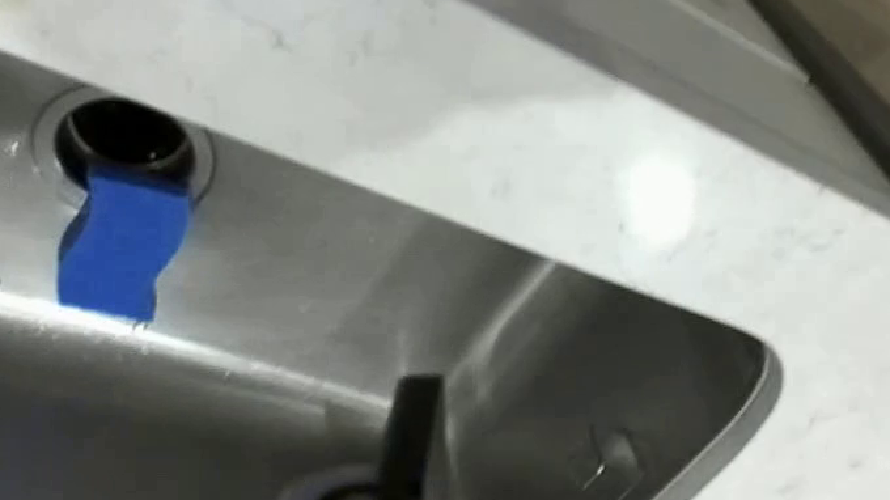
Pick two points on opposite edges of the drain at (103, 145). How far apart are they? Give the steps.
Real size ≈ 11.3 cm
Opposite edges: (32, 147), (209, 143)
Size in pixels = sqrt((209 - 32)^2 + (147 - 143)^2) = 177 px
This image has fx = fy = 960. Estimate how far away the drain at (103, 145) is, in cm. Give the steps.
Distance = focal length * real size / size in pixels = 960 * 11.3 / 177 = 61.3 cm
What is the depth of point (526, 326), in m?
0.86
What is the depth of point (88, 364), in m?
0.75
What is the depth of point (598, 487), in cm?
76.3
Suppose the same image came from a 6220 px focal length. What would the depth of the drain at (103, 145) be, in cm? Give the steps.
Distance = focal length * real size / size in pixels = 6220 * 11.3 / 177 = 397.1 cm
